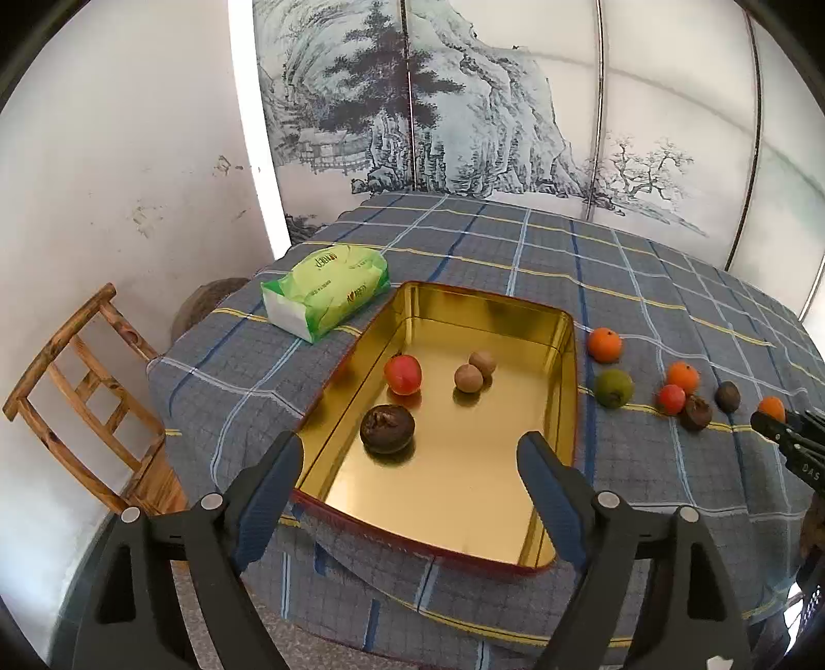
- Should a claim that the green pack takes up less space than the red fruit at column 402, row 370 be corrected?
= yes
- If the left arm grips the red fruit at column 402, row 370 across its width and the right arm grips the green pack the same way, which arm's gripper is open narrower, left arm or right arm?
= left arm
